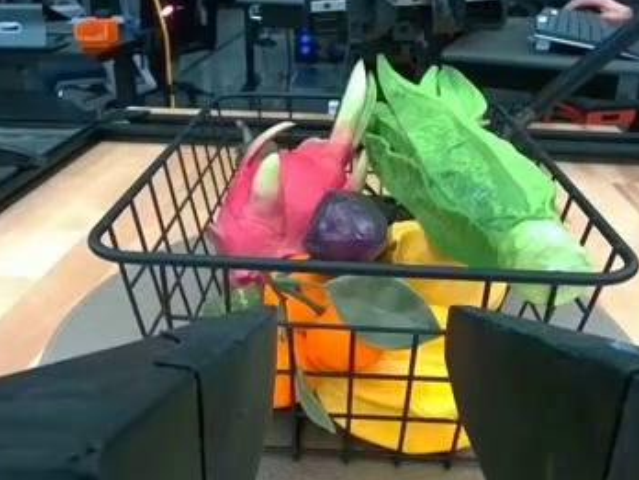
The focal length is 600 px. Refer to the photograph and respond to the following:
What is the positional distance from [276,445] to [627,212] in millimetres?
486

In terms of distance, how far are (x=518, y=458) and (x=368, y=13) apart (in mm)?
511

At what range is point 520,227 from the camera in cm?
25.5

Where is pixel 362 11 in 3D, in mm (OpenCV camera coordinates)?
(39, -208, 538)

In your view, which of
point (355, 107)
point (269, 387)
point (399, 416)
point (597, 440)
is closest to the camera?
point (597, 440)

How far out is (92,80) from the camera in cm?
300.2

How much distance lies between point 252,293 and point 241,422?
0.732 ft

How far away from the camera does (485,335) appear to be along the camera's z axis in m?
0.096

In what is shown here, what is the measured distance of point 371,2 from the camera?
0.531 metres

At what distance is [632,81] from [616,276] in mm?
942

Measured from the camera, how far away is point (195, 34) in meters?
2.921

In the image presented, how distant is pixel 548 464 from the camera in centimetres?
7.7

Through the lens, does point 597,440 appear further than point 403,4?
No

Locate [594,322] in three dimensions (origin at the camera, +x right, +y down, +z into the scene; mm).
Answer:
(202, 61, 439)

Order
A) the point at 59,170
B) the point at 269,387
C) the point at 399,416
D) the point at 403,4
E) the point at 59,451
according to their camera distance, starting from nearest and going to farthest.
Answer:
the point at 59,451 < the point at 269,387 < the point at 399,416 < the point at 403,4 < the point at 59,170

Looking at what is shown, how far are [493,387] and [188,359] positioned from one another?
4.9 centimetres

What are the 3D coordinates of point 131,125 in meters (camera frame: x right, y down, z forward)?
(-0.273, -0.165, 0.854)

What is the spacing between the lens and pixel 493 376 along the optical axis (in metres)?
0.092

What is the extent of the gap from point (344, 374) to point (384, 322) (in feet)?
0.110

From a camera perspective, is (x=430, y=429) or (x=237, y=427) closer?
(x=237, y=427)

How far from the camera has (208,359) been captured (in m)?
0.067

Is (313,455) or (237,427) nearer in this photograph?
(237,427)

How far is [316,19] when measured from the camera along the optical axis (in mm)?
576
